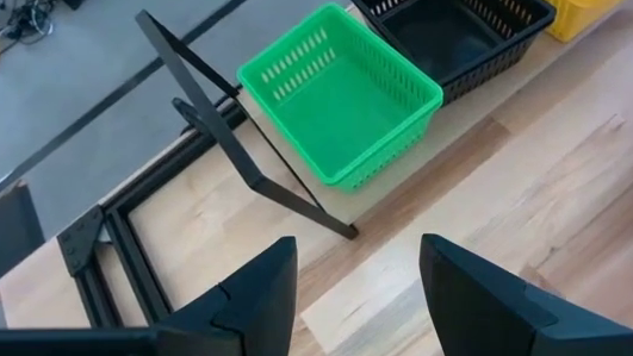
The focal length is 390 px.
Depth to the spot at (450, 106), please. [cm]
35.6 centimetres
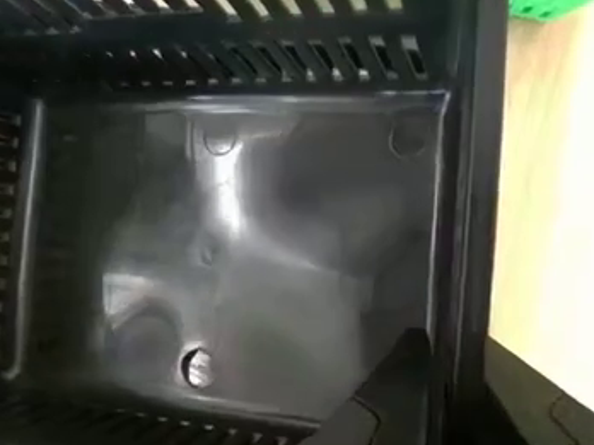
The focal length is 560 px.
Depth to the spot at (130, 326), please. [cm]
18.2 centimetres
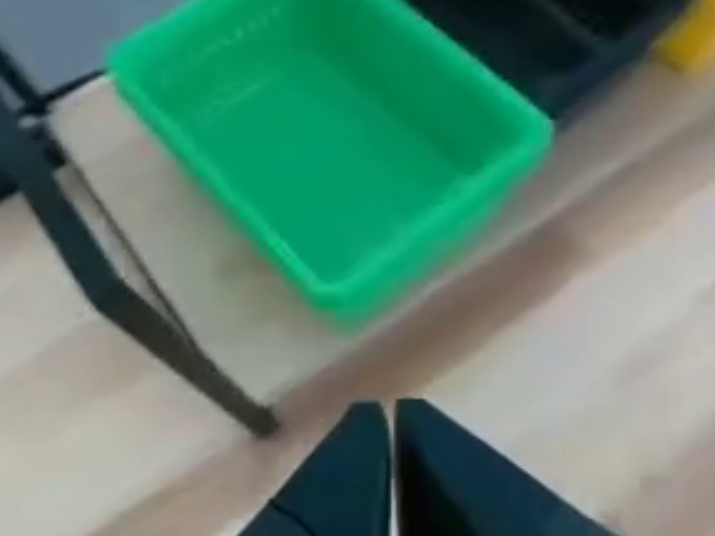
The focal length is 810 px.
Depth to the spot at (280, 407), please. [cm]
38.6 centimetres
